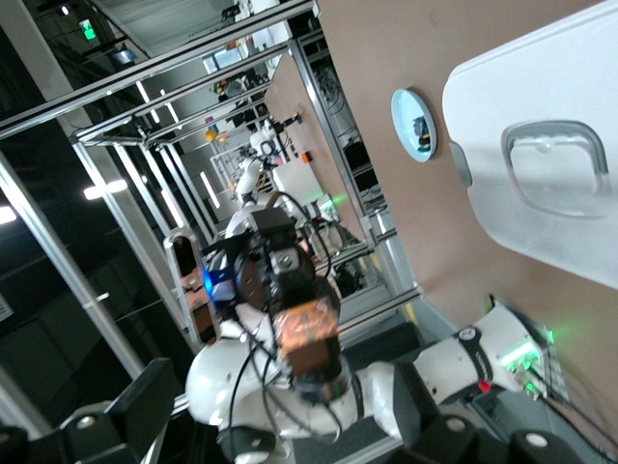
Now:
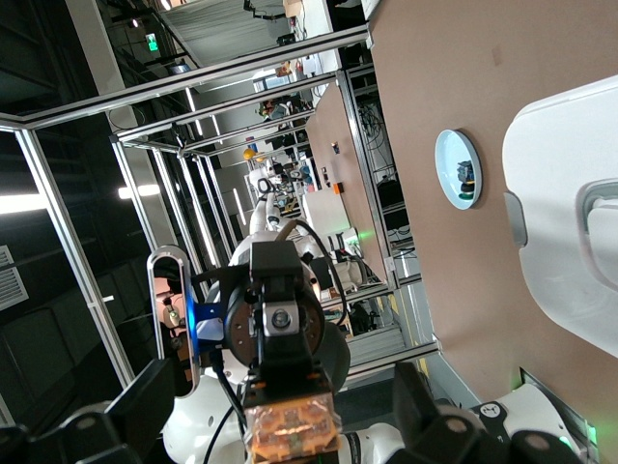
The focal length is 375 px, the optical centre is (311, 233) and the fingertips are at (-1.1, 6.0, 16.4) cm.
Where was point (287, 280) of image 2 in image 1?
[284, 234]
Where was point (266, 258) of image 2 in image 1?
[267, 220]
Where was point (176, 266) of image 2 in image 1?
[188, 243]
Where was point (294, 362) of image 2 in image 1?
[300, 287]
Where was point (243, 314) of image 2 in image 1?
[251, 270]
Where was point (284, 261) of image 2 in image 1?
[280, 220]
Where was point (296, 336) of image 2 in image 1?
[298, 271]
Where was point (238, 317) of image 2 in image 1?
[246, 274]
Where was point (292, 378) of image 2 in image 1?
[300, 298]
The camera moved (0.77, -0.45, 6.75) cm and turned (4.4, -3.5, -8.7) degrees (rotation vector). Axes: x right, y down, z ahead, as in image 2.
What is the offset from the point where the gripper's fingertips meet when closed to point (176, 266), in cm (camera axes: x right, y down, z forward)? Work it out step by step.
Match in image 1: (188, 243)
Lens distortion: small
Without the rotation = (188, 243) rotated by (-4.4, 3.5, 8.7) degrees = (210, 255)
Shift in x = 210 − 176 = 34 px
Pixels from centre = 210 − 311 = -101 px
Depth = (focal length × move right − pixels from centre × move ahead) ÷ shift = (375 × 0.77 − (-101) × 6.75) ÷ 34 = (288.75 − (-681.75)) ÷ 34 = 970.5 ÷ 34 = 28.5 cm
Right of the camera = (x − centre x) × depth ÷ focal length = (176 − 311) × 28.5 ÷ 375 = -10.3 cm
Down from the camera = (y − centre y) × depth ÷ focal length = (266 − 233) × 28.5 ÷ 375 = 2.5 cm
From the fingertips = (right, down, depth) − fingertips = (-10.3, 2.5, 28.5) − (-1.1, 6.0, 16.4) = (-9.2, -3.5, 12.1) cm
Between the fingers? no
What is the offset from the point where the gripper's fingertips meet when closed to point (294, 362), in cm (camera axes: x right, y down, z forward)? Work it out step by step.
Match in image 1: (300, 287)
Lens distortion: small
Without the rotation = (300, 287) rotated by (-4.4, 3.5, 8.7) degrees = (312, 316)
Shift in y = 316 − 362 = -46 px
Pixels from centre = 316 − 233 = 83 px
Depth = (focal length × move down − pixels from centre × move ahead) ÷ shift = (375 × (-0.45) − 83 × 6.75) ÷ (-46) = (-168.75 − 560.25) ÷ (-46) = -729 ÷ (-46) = 15.8 cm
Right of the camera = (x − centre x) × depth ÷ focal length = (294 − 311) × 15.8 ÷ 375 = -0.7 cm
Down from the camera = (y − centre y) × depth ÷ focal length = (362 − 233) × 15.8 ÷ 375 = 5.4 cm
From the fingertips = (right, down, depth) − fingertips = (-0.7, 5.4, 15.8) − (-1.1, 6.0, 16.4) = (0.4, -0.6, -0.6) cm
Between the fingers? yes
